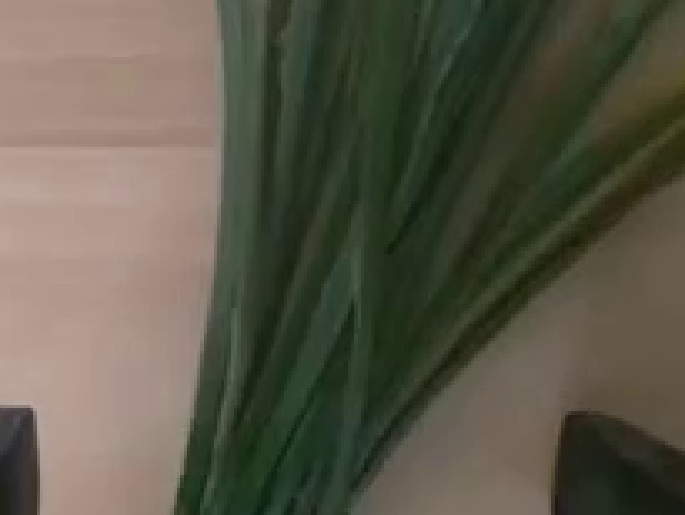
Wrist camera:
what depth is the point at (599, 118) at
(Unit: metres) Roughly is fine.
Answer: 0.11 metres.
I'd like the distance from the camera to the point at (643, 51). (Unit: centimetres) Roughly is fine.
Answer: 11 centimetres.
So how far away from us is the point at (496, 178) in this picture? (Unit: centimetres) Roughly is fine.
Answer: 11 centimetres.
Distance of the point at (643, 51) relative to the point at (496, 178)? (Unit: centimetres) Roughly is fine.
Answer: 2 centimetres.
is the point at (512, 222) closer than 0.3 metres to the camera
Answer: Yes.
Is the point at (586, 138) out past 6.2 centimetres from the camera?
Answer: Yes.
